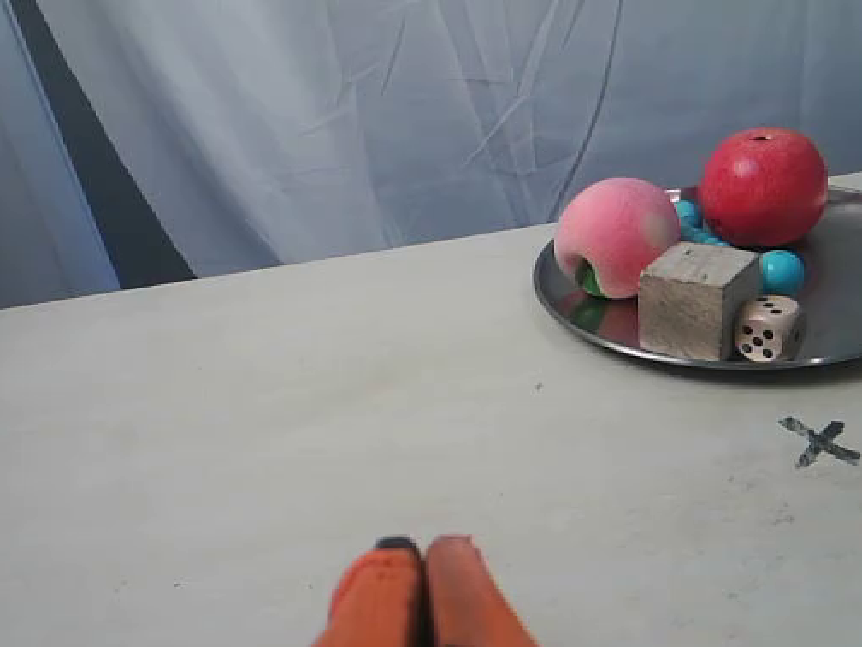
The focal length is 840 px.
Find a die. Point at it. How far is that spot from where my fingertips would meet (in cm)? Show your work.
Where the fingertips would meet: pixel (429, 597), depth ~ 12.0 cm
Die: pixel (768, 320), depth ~ 45.4 cm
Forward = object depth - fingertip depth = 45.4 - 12.0 = 33.4 cm
Right of the fingertips ~ 18.7 cm
Down from the fingertips ~ -6.0 cm
Distance = sqrt(forward**2 + right**2 + down**2) = sqrt(33.4**2 + 18.7**2 + (-6.0)**2) = 38.7 cm
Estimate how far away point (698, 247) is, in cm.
49.8
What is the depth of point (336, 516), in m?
0.42
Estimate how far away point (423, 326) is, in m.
0.57
